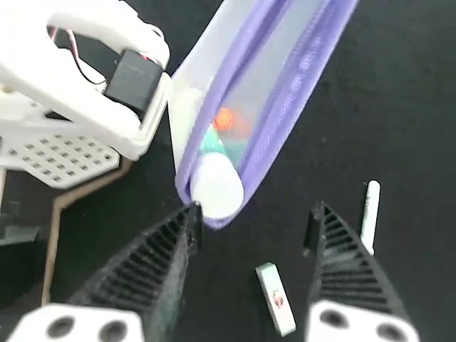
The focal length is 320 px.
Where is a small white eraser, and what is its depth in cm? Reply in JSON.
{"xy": [279, 308], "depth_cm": 29.7}
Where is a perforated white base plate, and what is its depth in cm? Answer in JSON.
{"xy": [62, 162], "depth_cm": 25.2}
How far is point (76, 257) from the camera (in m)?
0.260
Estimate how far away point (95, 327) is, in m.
0.073
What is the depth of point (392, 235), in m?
0.380
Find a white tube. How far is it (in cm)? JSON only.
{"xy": [372, 196], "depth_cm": 37.5}
